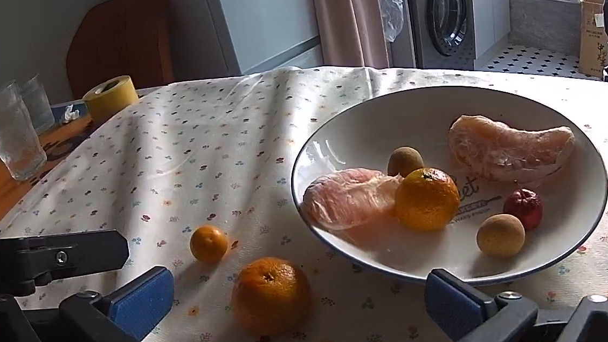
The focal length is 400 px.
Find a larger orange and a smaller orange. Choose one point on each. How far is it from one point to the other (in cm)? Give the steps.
Larger orange: pixel (271, 293), depth ≈ 19.1 cm
Smaller orange: pixel (208, 244), depth ≈ 25.3 cm
Offset across the image ≈ 4.7 cm
Depth offset = 25.3 − 19.1 = 6.2 cm
Straight-line distance = √(offset across the image² + depth offset²) = √(4.7² + 6.2²) = 7.8 cm
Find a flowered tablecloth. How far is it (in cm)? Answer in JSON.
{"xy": [200, 152], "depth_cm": 39.3}
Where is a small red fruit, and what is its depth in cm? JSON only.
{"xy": [523, 208], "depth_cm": 20.6}
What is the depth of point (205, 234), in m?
0.25
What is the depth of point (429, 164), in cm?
28.8
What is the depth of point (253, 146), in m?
0.38
